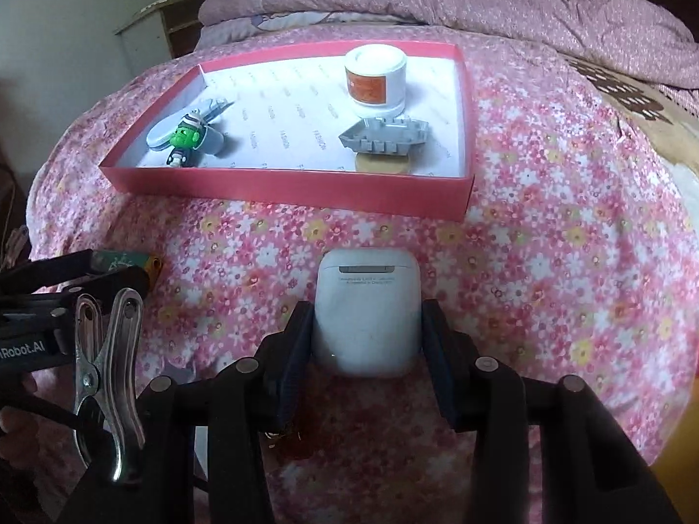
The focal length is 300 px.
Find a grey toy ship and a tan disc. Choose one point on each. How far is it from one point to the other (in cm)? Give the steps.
Grey toy ship: pixel (386, 135), depth ~ 17.0 cm
Tan disc: pixel (383, 164), depth ~ 16.3 cm
Difference in the image plane ~ 1.9 cm
Depth difference = 17.0 - 16.3 = 0.7 cm
Straight-line distance = sqrt(difference in the image plane**2 + depth difference**2) = sqrt(1.9**2 + 0.7**2) = 2.0 cm
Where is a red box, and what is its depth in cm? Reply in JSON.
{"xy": [290, 188], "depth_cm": 15.2}
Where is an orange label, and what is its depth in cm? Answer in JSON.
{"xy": [376, 82], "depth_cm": 17.1}
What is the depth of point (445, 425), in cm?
9.5
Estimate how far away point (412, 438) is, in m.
0.094
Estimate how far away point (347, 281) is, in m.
0.115
